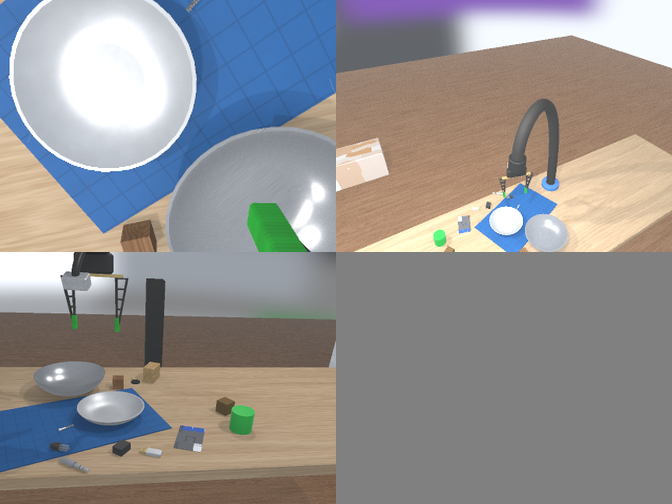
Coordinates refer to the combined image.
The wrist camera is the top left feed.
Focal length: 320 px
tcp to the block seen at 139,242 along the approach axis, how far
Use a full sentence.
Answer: The fingertips would come level with the block seen at 139,242 after a forward move of 159 mm.
